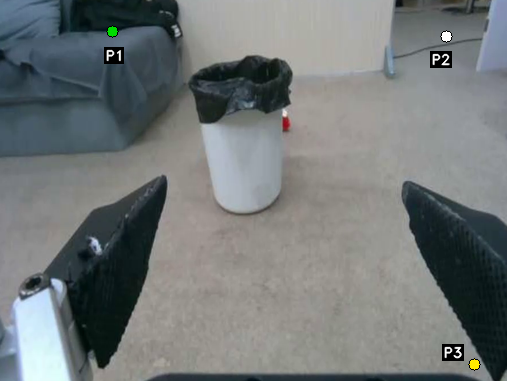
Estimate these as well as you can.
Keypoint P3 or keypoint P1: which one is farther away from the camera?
Keypoint P1 is more distant.
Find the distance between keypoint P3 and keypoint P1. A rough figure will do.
159 cm or so.
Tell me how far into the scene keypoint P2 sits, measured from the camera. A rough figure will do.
Looks like 212 cm.
